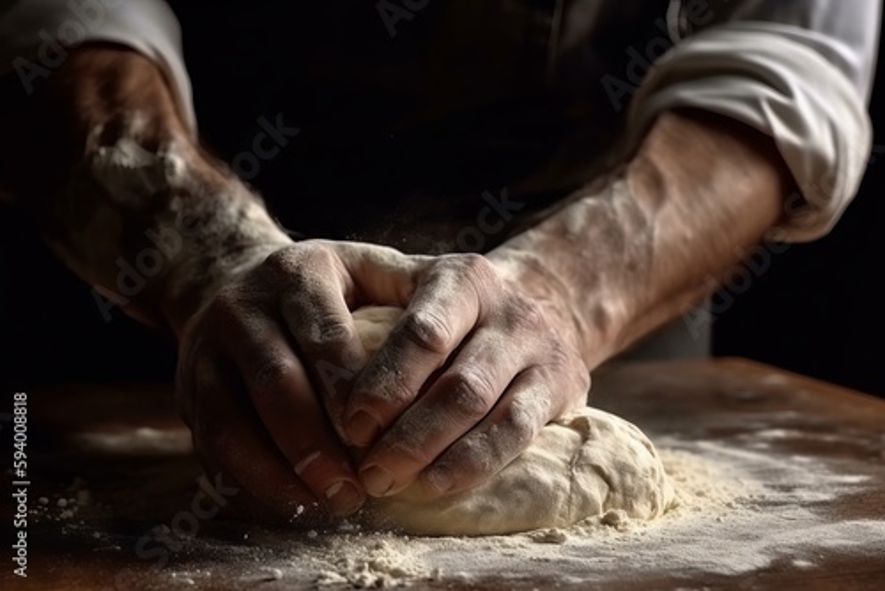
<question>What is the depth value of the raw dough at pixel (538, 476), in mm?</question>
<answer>865</answer>
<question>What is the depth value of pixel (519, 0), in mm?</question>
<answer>1169</answer>
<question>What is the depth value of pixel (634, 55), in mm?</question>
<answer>1241</answer>
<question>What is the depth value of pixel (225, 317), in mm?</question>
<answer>878</answer>
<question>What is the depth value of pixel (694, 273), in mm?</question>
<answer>1125</answer>
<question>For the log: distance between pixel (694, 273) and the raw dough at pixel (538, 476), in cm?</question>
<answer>30.0</answer>
